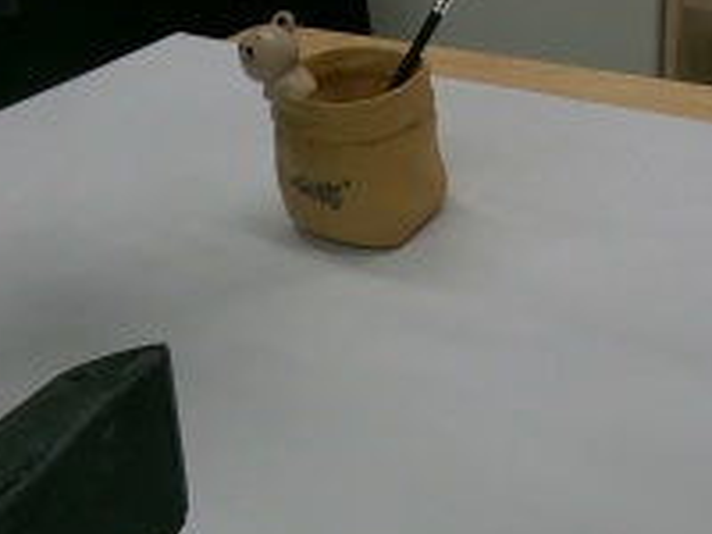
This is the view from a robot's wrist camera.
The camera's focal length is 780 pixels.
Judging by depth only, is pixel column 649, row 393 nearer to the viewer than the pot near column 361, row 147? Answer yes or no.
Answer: Yes
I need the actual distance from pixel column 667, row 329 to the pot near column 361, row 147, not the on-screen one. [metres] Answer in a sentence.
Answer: Measured in 3D, the distance from pixel column 667, row 329 to the pot near column 361, row 147 is 0.156 metres.
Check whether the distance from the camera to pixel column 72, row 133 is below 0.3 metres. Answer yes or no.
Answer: No
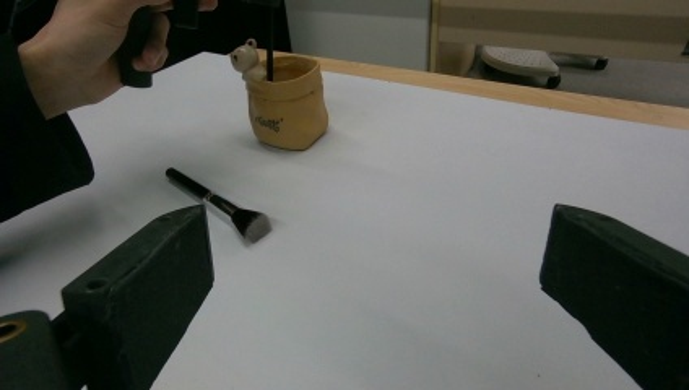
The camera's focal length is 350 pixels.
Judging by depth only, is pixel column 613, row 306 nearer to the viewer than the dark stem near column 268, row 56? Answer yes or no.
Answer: Yes
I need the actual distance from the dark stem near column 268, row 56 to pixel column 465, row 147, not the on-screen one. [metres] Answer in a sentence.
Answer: Measured in 3D, the distance from the dark stem near column 268, row 56 to pixel column 465, row 147 is 0.213 metres.
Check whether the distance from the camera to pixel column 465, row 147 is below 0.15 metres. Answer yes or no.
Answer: No
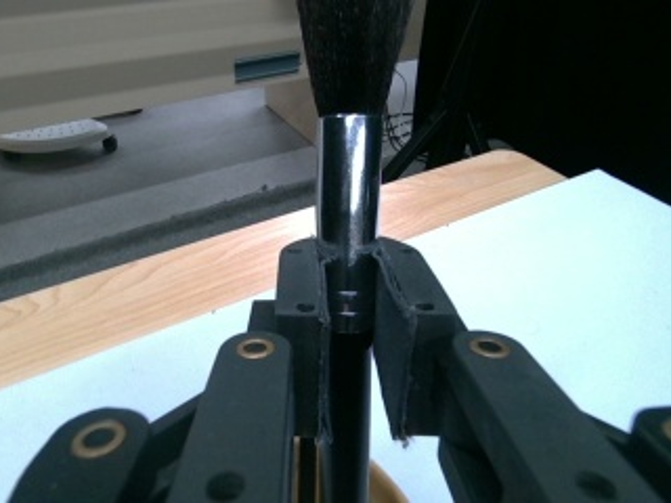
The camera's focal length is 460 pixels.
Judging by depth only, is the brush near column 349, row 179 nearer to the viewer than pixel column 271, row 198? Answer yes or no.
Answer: Yes
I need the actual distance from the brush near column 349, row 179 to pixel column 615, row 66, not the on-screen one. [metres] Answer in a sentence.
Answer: Measured in 3D, the distance from the brush near column 349, row 179 to pixel column 615, row 66 is 1.307 metres.
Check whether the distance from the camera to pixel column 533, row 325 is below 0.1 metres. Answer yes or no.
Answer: No
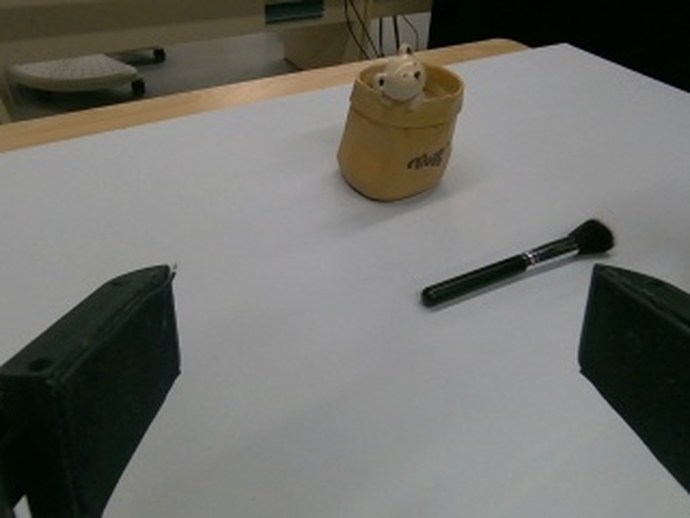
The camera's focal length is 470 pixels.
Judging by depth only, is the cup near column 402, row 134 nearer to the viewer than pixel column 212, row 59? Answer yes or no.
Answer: Yes
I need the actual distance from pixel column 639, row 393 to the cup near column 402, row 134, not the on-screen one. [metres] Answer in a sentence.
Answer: Measured in 3D, the distance from pixel column 639, row 393 to the cup near column 402, row 134 is 0.253 metres.
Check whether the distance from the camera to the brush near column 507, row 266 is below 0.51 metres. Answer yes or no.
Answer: Yes
